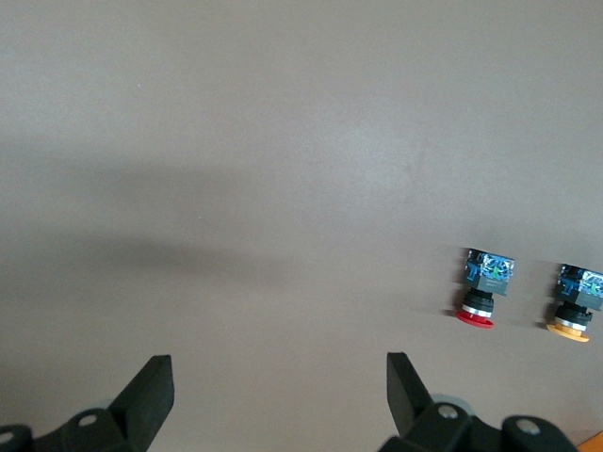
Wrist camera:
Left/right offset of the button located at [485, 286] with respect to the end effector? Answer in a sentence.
In the left-right direction, the button located at [485, 286] is displaced from the claw by 19.8 centimeters right.
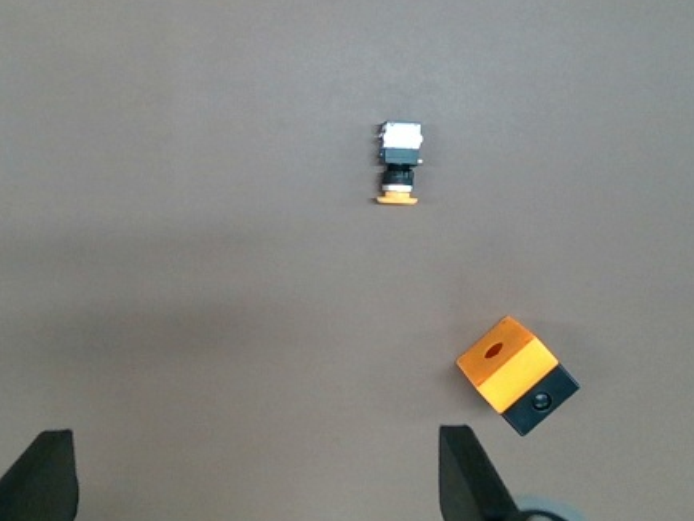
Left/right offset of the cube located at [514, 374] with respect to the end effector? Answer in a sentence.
In the left-right direction, the cube located at [514, 374] is displaced from the claw by 20.9 centimeters right.
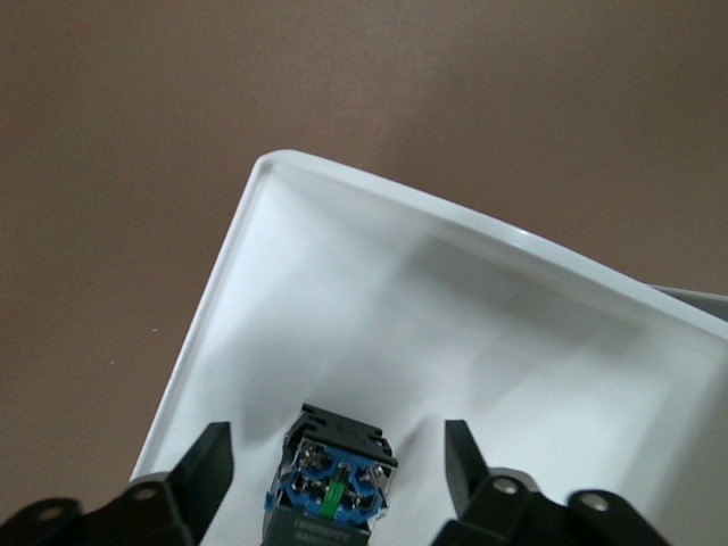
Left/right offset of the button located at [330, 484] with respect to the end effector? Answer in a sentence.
In the left-right direction, the button located at [330, 484] is displaced from the claw by 0.1 centimeters left.
